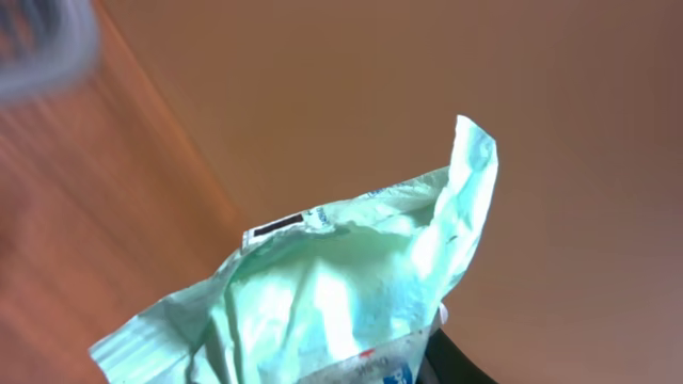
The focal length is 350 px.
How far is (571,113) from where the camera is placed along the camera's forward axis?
46.2cm

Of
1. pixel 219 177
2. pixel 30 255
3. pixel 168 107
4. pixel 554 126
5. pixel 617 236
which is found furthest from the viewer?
pixel 219 177

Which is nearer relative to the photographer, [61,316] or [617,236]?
[61,316]

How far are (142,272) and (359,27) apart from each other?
1.580 feet

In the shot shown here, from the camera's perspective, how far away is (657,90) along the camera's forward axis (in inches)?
16.47

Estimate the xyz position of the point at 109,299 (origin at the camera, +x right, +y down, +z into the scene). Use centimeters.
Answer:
(-31.8, 14.6, 46.8)

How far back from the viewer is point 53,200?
44.4 cm

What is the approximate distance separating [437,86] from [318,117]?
193 millimetres

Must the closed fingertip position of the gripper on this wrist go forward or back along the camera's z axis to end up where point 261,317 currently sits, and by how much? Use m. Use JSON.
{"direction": "back", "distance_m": 0.029}

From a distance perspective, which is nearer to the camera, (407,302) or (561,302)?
(407,302)

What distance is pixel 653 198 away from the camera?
0.482m

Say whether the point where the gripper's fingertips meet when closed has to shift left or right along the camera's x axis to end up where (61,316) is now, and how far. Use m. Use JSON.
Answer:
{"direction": "left", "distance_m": 0.341}

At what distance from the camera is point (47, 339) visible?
0.399 m

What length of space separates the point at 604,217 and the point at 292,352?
1.999ft

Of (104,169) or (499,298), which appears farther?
(499,298)

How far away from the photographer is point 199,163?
677 millimetres

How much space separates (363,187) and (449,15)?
0.975 feet

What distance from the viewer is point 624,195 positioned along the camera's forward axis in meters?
0.493

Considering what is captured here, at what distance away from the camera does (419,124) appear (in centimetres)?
53.1

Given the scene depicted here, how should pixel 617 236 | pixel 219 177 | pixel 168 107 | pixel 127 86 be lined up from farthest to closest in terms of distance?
1. pixel 219 177
2. pixel 168 107
3. pixel 127 86
4. pixel 617 236

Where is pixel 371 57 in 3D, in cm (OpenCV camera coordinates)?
(4.3, -19.7, 50.2)

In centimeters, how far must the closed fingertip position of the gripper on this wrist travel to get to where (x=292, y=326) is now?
3.2

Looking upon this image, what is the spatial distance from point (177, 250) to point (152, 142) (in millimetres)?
192

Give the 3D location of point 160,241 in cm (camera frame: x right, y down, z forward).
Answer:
(-29.6, 8.0, 56.0)

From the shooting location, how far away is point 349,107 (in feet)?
1.804

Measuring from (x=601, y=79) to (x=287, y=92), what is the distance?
437mm

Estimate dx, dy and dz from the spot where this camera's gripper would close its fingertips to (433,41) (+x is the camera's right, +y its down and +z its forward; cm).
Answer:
(12.5, -23.9, 37.2)
